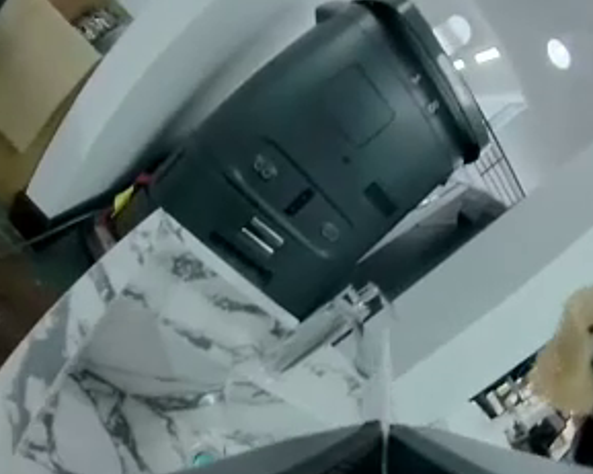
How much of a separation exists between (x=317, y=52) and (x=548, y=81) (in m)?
5.653

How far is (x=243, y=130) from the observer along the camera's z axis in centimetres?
71.0

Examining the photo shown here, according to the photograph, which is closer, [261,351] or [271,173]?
[261,351]

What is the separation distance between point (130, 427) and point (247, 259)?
53.8 centimetres

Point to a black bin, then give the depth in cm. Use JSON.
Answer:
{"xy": [331, 150], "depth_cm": 71.7}

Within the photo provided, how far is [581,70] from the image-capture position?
3.265 meters

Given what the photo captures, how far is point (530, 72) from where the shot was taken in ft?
12.921

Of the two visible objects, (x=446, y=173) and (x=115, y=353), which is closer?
(x=115, y=353)

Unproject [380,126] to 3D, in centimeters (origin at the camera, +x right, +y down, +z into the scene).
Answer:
(18.6, -26.4, 69.4)

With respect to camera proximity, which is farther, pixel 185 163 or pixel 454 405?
pixel 185 163

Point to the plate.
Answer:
[386, 376]

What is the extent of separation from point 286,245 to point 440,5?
5.906 feet

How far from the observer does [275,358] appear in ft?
1.215

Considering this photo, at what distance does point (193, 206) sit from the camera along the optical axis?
76.9cm

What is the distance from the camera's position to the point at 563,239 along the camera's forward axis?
0.456 m

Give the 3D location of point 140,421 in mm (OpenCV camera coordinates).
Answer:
(-196, 209, 329)

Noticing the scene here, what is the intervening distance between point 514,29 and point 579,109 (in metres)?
1.763

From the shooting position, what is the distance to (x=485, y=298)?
0.519m

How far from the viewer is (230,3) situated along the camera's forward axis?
1.920 feet
